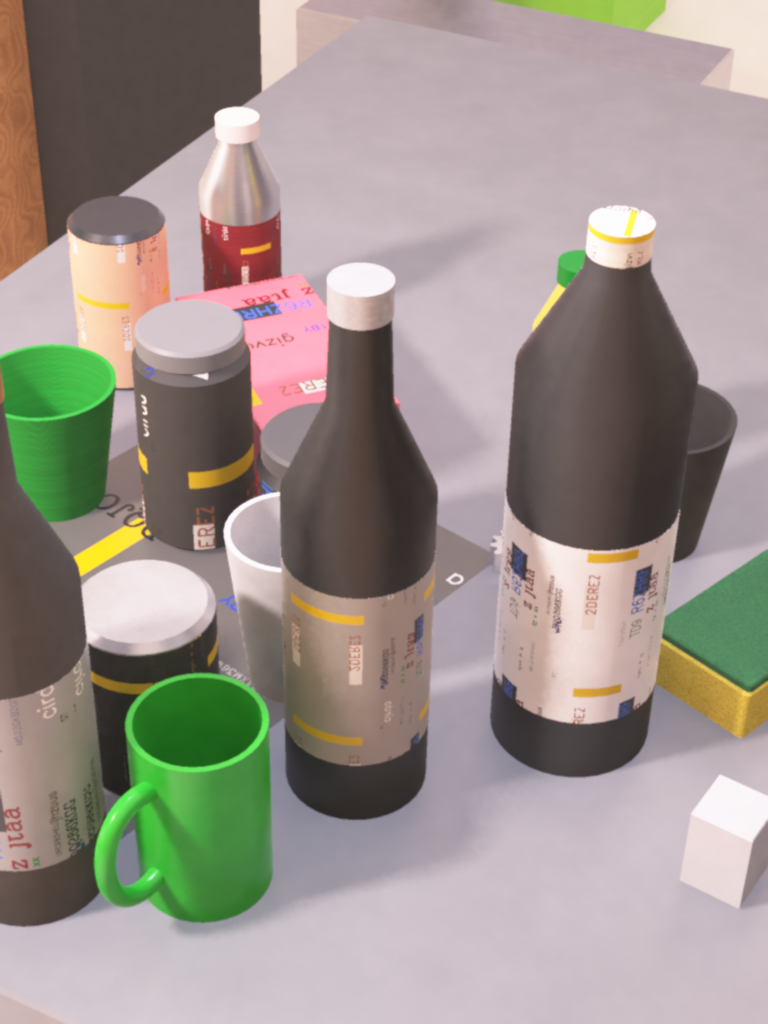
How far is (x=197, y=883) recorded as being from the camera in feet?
2.865

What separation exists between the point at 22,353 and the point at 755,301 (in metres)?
0.569

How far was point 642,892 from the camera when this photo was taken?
911 mm

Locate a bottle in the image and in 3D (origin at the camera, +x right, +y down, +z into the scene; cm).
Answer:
[591, 510], at (10.0, -0.1, 86.8)

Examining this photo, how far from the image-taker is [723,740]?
3.279 feet

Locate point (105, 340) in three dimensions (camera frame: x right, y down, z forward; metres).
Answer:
(-0.191, -0.118, 1.243)

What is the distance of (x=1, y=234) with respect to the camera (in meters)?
2.301

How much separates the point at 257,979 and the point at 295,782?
12.2 centimetres

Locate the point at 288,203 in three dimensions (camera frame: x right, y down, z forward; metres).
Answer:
(-0.079, -0.256, 1.503)

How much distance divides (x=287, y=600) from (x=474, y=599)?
232 millimetres

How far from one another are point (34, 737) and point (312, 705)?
0.153 m

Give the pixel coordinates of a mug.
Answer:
(196, 809)

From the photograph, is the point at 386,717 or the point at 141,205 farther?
the point at 141,205

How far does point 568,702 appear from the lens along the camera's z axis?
0.943m

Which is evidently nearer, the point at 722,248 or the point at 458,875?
the point at 458,875

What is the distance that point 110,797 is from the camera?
95.7cm

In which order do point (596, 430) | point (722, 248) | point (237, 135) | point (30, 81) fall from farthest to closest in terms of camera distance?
point (30, 81), point (722, 248), point (237, 135), point (596, 430)

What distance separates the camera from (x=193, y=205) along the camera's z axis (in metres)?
1.497

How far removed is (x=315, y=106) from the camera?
1657mm
